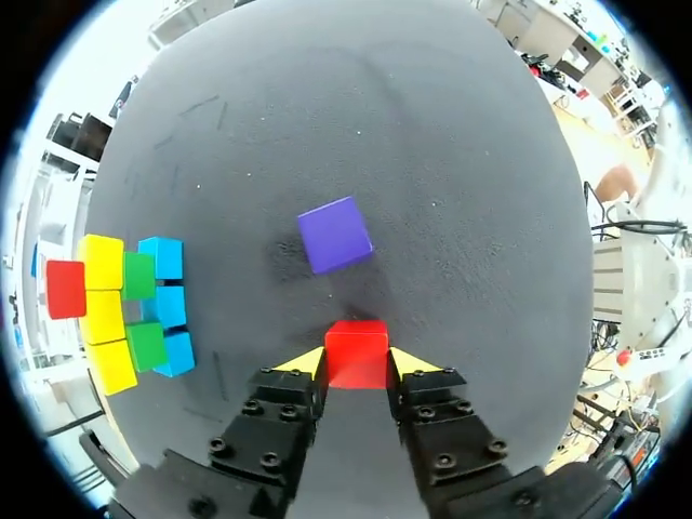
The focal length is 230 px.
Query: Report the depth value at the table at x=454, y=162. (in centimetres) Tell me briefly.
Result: Seen from the camera, the table at x=454, y=162 lies at a depth of 13.5 centimetres.
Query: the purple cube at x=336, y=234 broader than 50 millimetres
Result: no
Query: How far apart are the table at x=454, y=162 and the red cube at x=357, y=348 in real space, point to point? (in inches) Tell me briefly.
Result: From the table at x=454, y=162 to the red cube at x=357, y=348 it is 5.2 inches.
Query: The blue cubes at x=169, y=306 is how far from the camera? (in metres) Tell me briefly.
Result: The estimated depth of the blue cubes at x=169, y=306 from the camera is 0.122 metres.
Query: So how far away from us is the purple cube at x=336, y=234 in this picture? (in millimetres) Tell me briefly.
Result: The purple cube at x=336, y=234 appears at a camera distance of 106 millimetres.
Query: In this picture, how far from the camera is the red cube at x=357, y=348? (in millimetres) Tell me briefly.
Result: The red cube at x=357, y=348 lies at roughly 102 millimetres from the camera.
